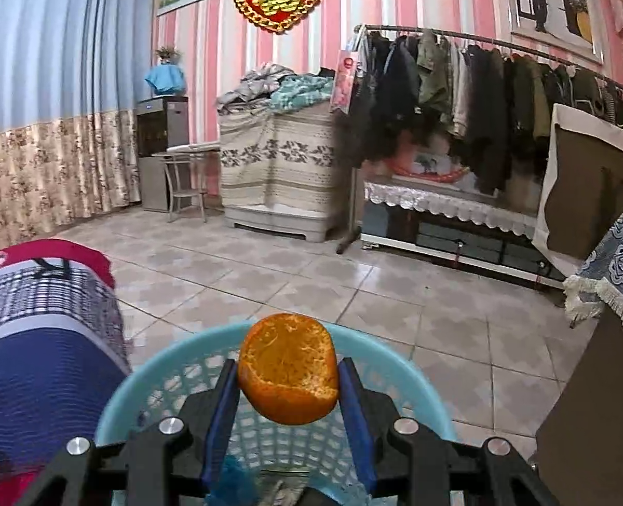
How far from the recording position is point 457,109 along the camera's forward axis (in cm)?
135.0

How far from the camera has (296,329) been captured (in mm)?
125

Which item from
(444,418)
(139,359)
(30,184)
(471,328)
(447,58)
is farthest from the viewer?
(30,184)

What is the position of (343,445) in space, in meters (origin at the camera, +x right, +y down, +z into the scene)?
(0.039, 0.213, 0.310)

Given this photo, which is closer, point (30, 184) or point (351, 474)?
point (351, 474)

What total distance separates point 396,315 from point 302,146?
1.092 m

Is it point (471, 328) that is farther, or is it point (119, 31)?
point (119, 31)

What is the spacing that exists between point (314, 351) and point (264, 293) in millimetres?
1277

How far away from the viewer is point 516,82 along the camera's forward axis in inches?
47.18

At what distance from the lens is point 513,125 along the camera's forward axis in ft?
4.201

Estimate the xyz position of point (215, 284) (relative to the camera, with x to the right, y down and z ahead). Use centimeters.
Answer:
(-44.0, 14.2, 142.4)

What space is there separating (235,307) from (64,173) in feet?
6.943

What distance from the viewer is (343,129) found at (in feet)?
5.876

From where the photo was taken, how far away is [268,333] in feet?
0.393

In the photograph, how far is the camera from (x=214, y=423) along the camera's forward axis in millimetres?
72

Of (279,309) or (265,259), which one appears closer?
(279,309)

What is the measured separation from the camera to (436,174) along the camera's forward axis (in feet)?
6.356

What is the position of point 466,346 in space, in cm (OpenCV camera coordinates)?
(59.5, 33.9, 107.8)

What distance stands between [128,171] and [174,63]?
3.679 feet

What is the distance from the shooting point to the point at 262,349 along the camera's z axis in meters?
0.112

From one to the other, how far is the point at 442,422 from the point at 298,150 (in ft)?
5.831

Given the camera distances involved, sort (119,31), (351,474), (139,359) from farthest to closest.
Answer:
(119,31) > (139,359) > (351,474)

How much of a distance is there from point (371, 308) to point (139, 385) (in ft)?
3.840
